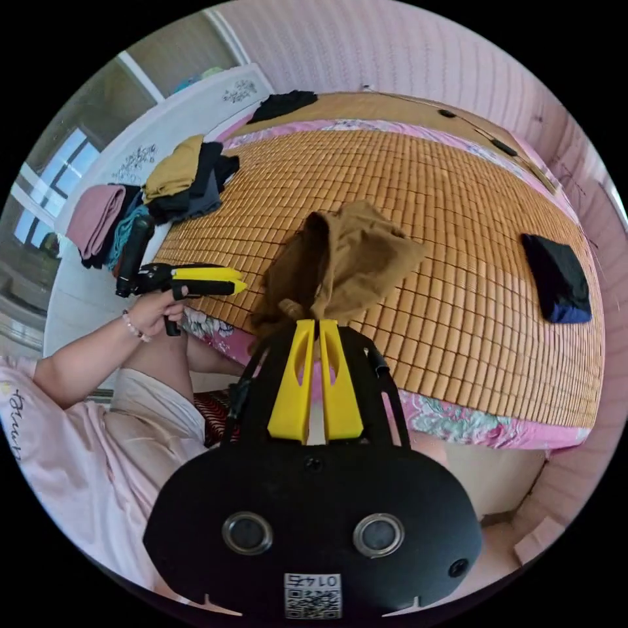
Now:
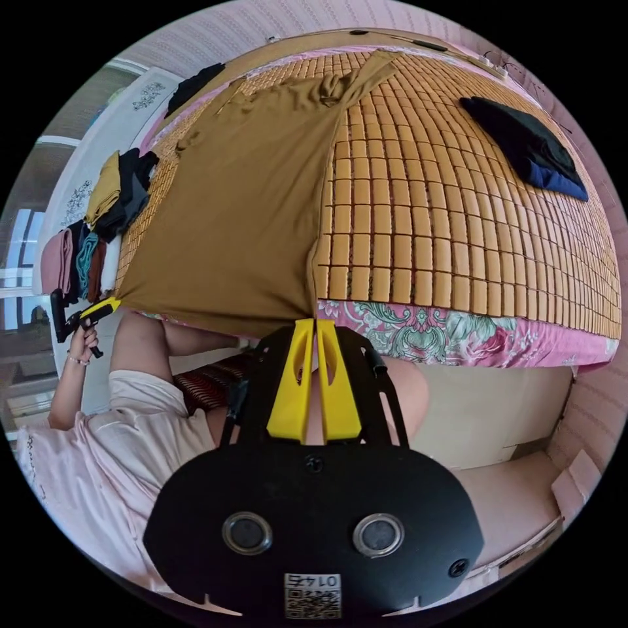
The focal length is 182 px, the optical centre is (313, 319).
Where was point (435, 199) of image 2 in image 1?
[486, 331]
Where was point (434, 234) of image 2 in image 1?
[479, 357]
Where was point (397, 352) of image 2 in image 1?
[432, 431]
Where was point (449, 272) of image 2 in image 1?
[480, 384]
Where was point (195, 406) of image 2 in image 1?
[213, 438]
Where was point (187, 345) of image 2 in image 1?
[205, 363]
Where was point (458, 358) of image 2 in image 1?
[469, 440]
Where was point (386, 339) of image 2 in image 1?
[430, 423]
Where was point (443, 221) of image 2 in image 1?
[486, 348]
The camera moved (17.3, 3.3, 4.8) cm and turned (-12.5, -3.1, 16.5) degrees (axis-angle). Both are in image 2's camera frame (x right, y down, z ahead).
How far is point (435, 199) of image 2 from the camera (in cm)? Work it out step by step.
Match in image 1: (486, 331)
Lens distortion: too large to triangulate
Depth ≈ 18.5 cm
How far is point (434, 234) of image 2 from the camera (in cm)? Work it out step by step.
Match in image 1: (479, 357)
Lens distortion: too large to triangulate
Depth ≈ 19.3 cm
